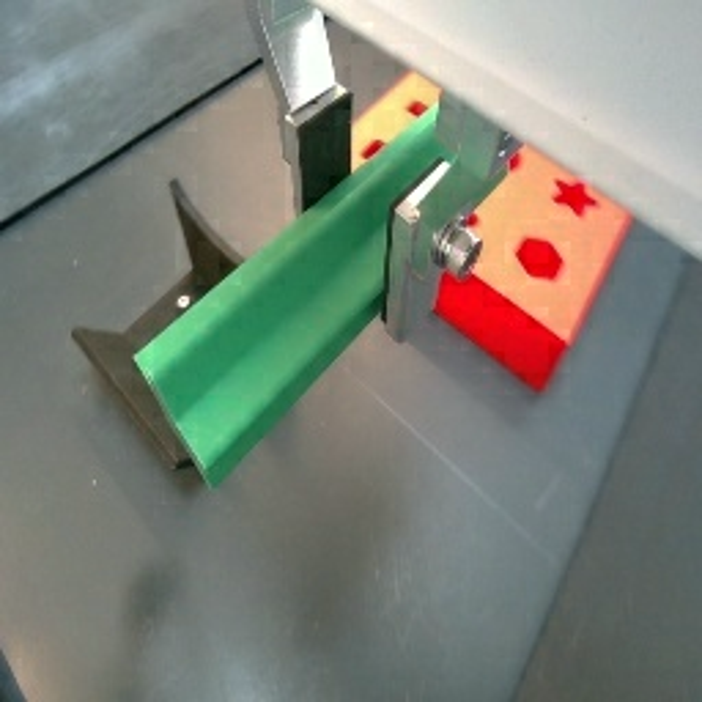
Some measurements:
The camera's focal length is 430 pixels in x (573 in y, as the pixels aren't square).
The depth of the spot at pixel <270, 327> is 0.133 m.
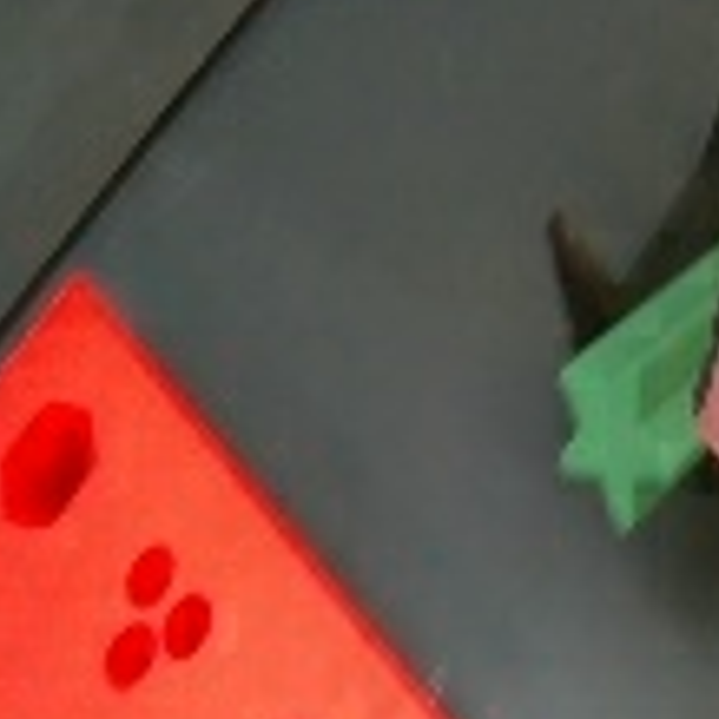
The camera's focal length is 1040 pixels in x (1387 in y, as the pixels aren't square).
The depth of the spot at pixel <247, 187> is 0.456 m.
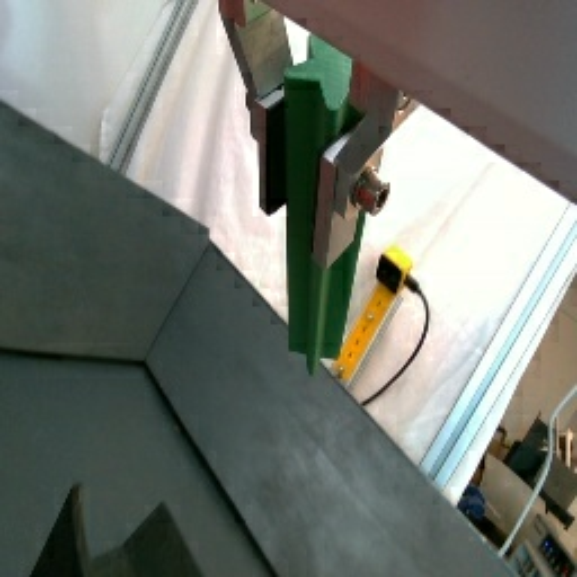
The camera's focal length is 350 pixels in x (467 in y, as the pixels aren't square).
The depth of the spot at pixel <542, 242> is 0.521 m.
